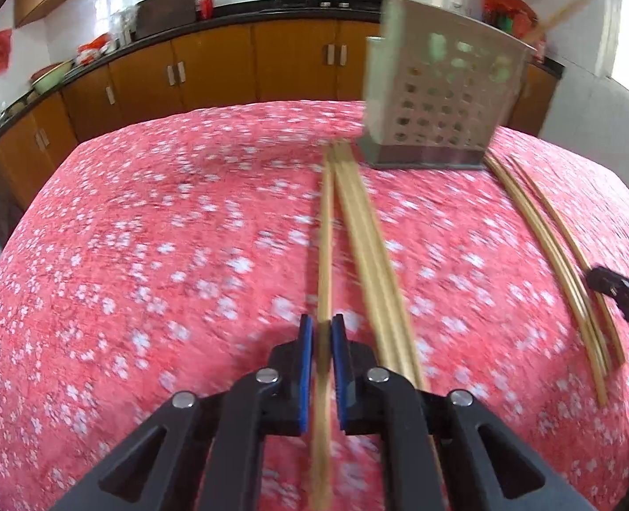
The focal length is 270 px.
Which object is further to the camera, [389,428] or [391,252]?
[391,252]

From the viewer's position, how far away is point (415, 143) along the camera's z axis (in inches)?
8.00

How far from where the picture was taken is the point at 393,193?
198mm

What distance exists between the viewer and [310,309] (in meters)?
0.138

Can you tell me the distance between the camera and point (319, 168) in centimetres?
21.6

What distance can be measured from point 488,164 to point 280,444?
1.006 feet

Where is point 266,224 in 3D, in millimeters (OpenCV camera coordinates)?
(-31, -20, 175)

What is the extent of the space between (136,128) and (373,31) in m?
1.188

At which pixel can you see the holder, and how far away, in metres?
(437, 111), 0.178 metres

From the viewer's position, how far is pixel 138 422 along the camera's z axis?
93 mm

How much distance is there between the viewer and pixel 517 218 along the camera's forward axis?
0.189 m

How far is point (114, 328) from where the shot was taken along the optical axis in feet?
0.406

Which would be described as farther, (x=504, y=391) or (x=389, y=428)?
(x=504, y=391)

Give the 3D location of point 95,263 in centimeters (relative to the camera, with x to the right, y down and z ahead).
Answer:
(-16.2, 0.5, 15.2)

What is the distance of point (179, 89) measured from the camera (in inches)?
40.50

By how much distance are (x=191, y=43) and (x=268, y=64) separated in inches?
15.48

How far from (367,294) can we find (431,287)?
4.0 cm
